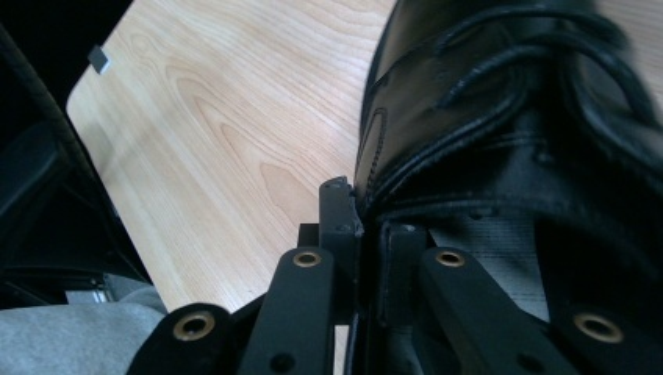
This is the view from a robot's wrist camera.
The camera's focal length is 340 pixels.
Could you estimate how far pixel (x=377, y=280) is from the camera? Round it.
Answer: 8 cm
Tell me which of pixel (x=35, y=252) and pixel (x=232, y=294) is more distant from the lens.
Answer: pixel (x=35, y=252)
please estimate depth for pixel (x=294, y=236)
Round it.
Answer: 21 cm
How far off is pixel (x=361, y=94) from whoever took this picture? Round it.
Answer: 22 cm
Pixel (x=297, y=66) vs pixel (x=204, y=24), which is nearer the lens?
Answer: pixel (x=297, y=66)
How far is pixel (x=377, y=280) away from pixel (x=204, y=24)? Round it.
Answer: 33 cm
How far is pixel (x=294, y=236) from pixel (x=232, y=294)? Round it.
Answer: 6 cm
